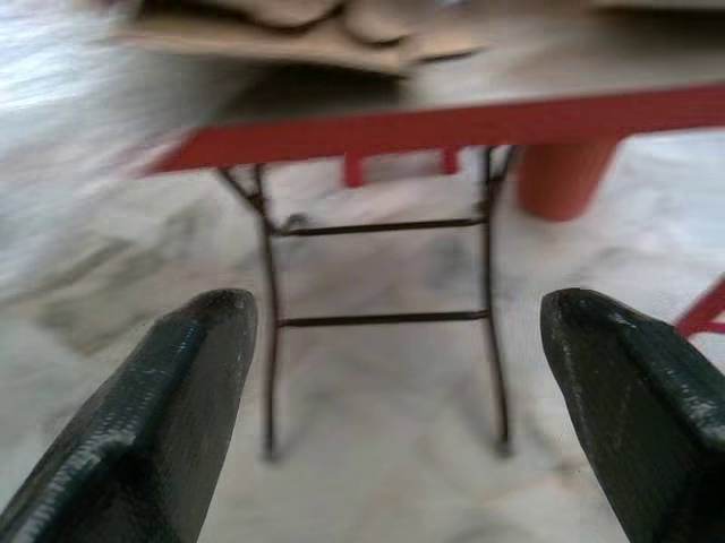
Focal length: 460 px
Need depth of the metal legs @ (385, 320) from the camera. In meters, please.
0.80 m
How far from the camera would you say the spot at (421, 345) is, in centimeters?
93 cm
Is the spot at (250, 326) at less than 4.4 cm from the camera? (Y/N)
N
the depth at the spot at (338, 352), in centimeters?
94 cm
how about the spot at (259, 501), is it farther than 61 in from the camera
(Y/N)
N
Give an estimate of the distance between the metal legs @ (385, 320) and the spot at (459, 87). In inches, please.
26 in
